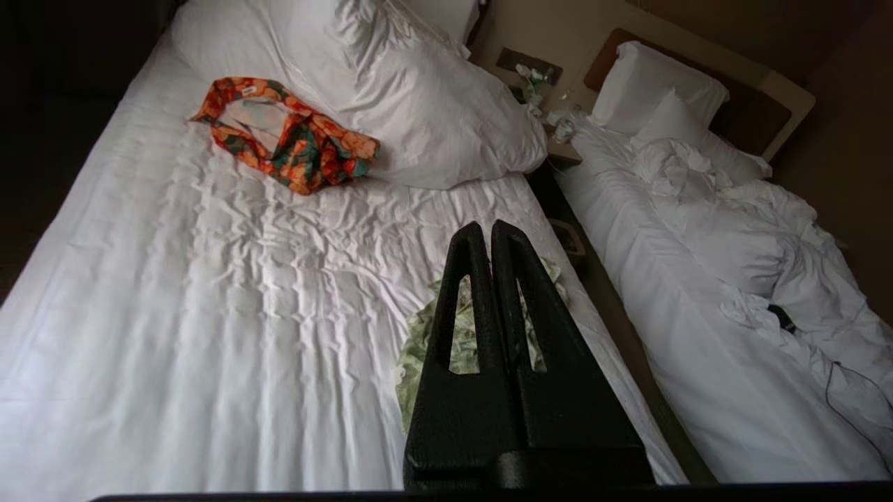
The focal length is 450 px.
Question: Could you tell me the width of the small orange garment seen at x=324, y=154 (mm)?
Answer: Somewhere near 197 mm.

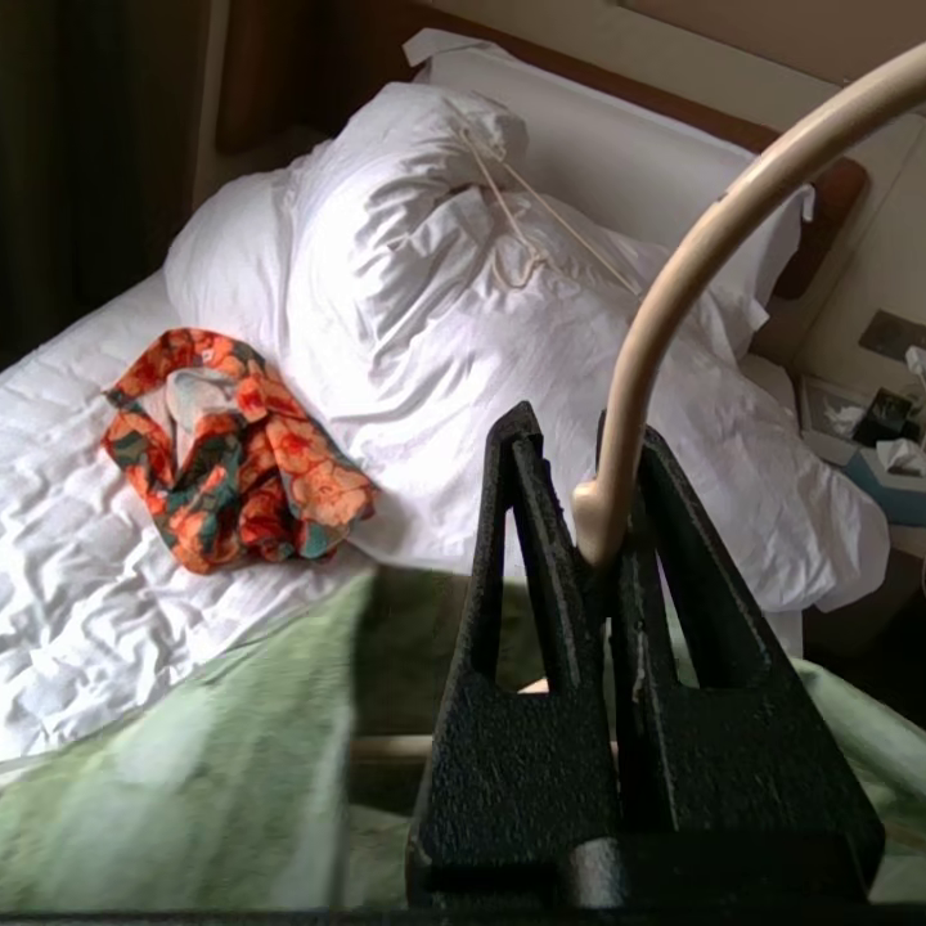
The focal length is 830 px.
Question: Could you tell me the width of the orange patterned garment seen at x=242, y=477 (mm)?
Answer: Somewhere near 226 mm.

